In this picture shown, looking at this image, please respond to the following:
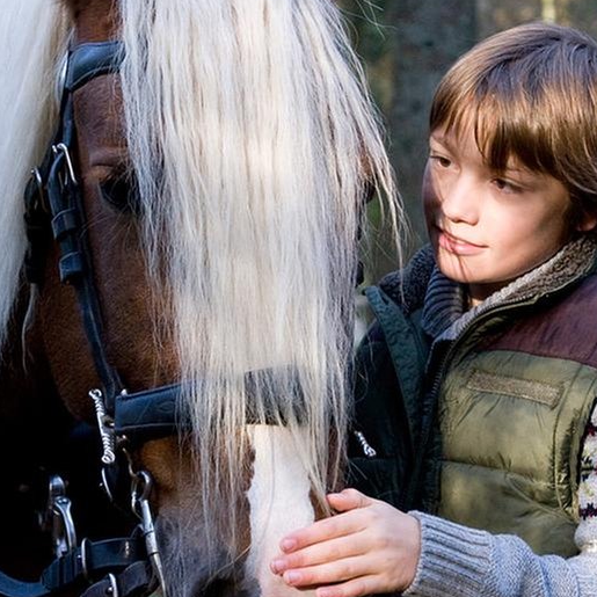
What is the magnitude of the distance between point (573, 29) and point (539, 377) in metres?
0.64

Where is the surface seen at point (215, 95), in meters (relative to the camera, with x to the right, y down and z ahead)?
(-0.12, -0.29, 1.66)

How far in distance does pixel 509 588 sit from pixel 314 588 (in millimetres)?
261

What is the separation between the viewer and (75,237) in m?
1.79

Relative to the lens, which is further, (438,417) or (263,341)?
(438,417)

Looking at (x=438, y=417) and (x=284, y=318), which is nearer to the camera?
(x=284, y=318)

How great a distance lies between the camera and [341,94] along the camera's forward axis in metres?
1.75

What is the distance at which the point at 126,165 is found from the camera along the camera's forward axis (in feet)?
5.63

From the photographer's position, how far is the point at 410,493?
195 centimetres

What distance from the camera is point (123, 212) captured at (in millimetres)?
1718

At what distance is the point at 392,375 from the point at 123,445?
0.57 m

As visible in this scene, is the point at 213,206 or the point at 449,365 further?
the point at 449,365

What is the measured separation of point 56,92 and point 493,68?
27.9 inches

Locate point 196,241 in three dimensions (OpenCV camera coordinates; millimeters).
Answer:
(-141, -78, 1613)

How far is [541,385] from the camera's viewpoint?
1794 mm

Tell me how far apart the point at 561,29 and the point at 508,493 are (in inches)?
30.9

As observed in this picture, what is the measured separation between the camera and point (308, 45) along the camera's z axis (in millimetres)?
1757

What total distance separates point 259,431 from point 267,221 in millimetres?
289

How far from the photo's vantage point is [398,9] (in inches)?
205

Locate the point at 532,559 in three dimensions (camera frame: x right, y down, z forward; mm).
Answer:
(317, 353, 1595)

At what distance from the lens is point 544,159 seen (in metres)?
1.83
